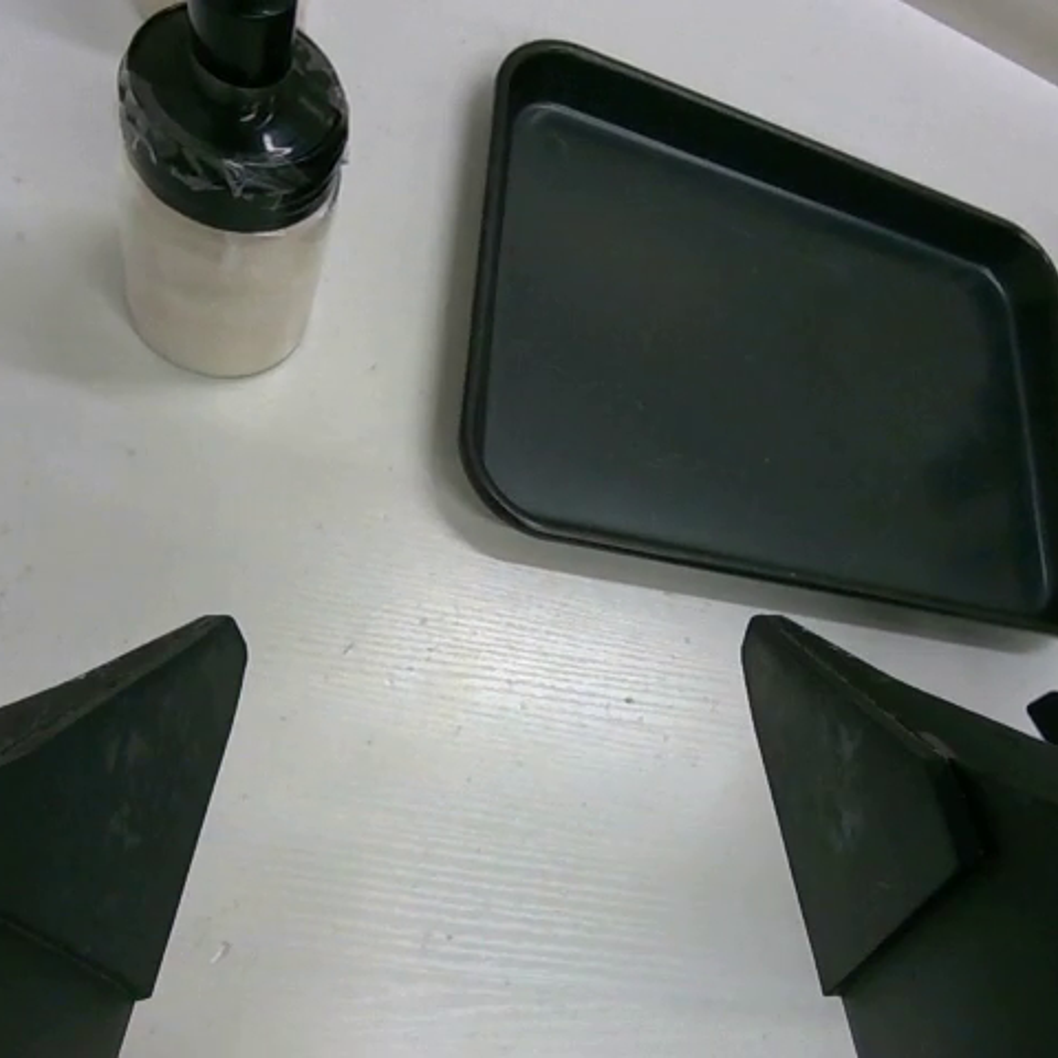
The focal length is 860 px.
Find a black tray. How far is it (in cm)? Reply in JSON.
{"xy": [761, 358], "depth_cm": 41.1}
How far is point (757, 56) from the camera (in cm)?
47.7
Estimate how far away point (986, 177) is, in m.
0.526
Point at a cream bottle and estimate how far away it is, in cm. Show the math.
Location: (232, 100)
Endpoints: (126, 188), (338, 188)
Size in pixels = 338 - 126 = 212 px
Real size ≈ 5.6 cm
Depth = focal length · real size / size in pixels = 860 · 5.6 / 212 = 22.7 cm
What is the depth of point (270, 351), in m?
0.302
